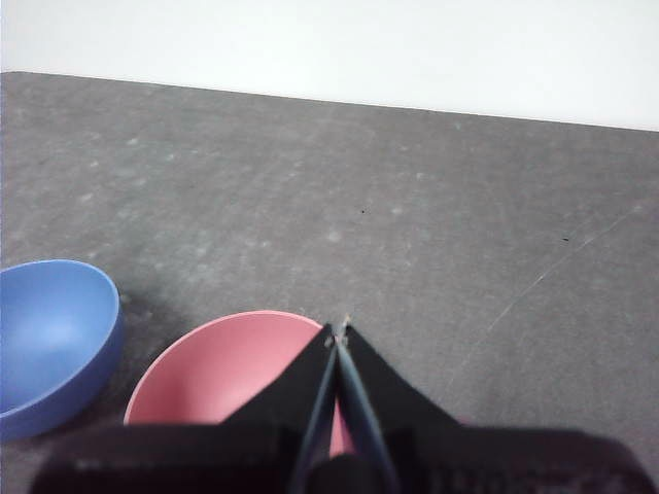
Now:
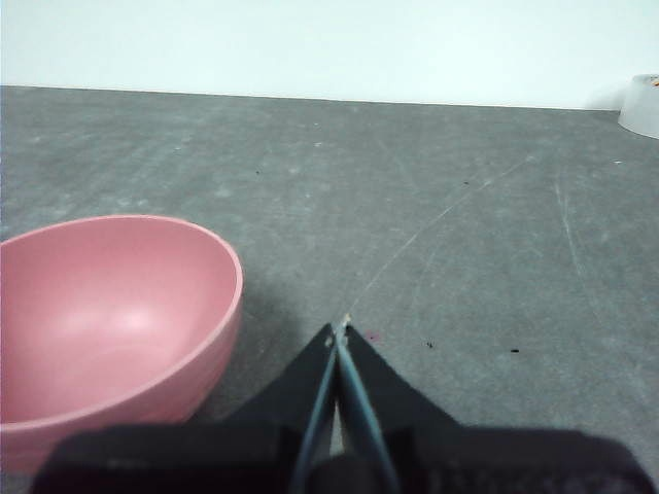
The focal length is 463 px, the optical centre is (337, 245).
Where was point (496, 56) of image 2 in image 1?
[617, 76]
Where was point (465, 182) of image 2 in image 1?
[565, 239]
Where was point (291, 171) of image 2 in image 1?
[394, 211]
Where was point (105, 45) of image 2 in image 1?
[224, 51]
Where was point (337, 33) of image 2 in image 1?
[447, 47]
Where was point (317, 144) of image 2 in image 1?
[419, 175]
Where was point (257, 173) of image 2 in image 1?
[363, 212]
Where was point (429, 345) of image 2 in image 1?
hidden
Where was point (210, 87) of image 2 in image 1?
[317, 93]
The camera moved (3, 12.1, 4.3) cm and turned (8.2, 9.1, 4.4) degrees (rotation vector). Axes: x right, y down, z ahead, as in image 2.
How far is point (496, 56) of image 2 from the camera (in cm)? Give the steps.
Match in image 1: (617, 76)
Lens distortion: small
Without the rotation = (617, 76) rotated by (-8.2, -9.1, -4.4) degrees = (506, 142)
Shift in y = 142 - 56 = 86 px
Pixels from centre = 142 - 245 = -103 px
Depth = (focal length * move down - pixels from centre * move ahead) / shift = (463 * 12.1 - (-103) * 4.3) / 86 = (5602.3 - (-442.9)) / 86 = 6045.2 / 86 = 70.3 cm
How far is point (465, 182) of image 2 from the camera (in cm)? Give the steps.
Match in image 1: (565, 239)
Lens distortion: small
Without the rotation = (565, 239) rotated by (-8.2, -9.1, -4.4) degrees = (482, 290)
Shift in y = 290 - 182 = 108 px
Pixels from centre = 290 - 245 = 45 px
Depth = (focal length * move down - pixels from centre * move ahead) / shift = (463 * 12.1 - 45 * 4.3) / 108 = (5602.3 - 193.5) / 108 = 5408.8 / 108 = 50.1 cm
